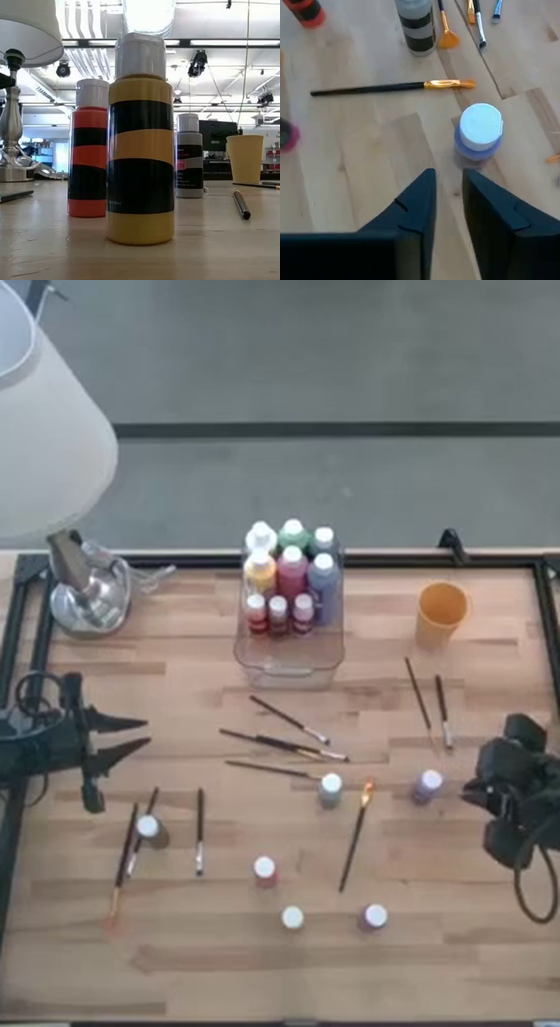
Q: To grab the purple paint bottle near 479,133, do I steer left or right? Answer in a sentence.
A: Pretty sure it's right.
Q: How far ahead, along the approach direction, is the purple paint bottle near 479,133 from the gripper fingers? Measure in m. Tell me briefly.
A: 0.049 meters more.
